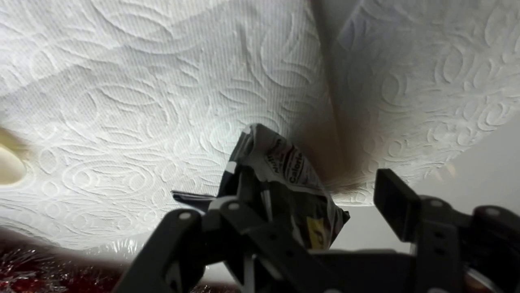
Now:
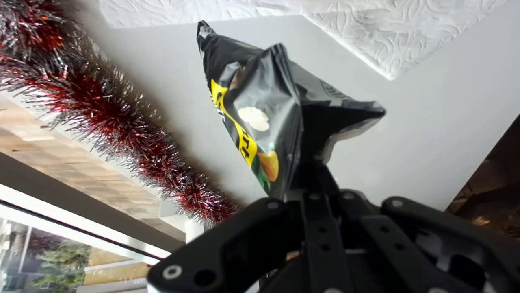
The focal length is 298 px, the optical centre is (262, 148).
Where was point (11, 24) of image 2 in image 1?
out of view
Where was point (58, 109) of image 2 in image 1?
out of view
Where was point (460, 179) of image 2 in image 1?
out of view
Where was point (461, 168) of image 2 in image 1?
out of view
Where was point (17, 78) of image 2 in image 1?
out of view
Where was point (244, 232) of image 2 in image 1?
on the gripper
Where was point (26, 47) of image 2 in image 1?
out of view
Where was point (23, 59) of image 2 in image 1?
out of view
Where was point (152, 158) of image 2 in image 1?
out of view
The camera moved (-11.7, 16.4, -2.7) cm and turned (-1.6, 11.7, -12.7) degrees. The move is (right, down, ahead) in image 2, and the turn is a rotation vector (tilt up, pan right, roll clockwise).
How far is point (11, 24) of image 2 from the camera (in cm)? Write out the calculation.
Same point in image 1: out of view, so can't triangulate
Depth ≈ 24.2 cm
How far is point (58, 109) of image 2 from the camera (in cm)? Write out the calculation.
Same point in image 1: out of view, so can't triangulate
Depth ≈ 31.9 cm
